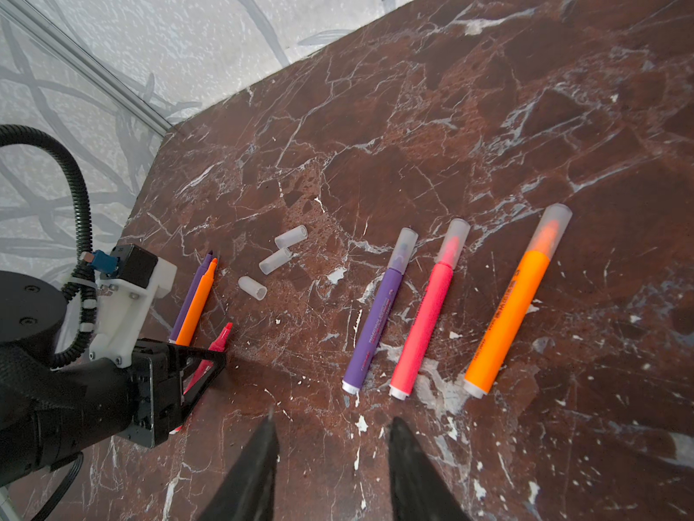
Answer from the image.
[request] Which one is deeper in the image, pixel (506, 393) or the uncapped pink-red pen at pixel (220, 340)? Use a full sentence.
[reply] Of the uncapped pink-red pen at pixel (220, 340) and pixel (506, 393), the one farther from the camera is the uncapped pink-red pen at pixel (220, 340).
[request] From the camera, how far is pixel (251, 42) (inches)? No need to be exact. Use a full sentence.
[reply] The distance from the camera to pixel (251, 42) is 21 in.
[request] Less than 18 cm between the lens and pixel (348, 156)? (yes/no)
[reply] no
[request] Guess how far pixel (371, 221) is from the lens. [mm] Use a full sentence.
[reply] Relative to the camera, pixel (371, 221) sits at a depth of 296 mm.
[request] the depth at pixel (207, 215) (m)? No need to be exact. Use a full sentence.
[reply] The range from the camera to pixel (207, 215) is 0.45 m.
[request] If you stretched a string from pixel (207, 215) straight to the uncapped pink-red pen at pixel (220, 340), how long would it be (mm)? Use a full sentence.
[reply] Between pixel (207, 215) and the uncapped pink-red pen at pixel (220, 340), the distance is 211 mm.
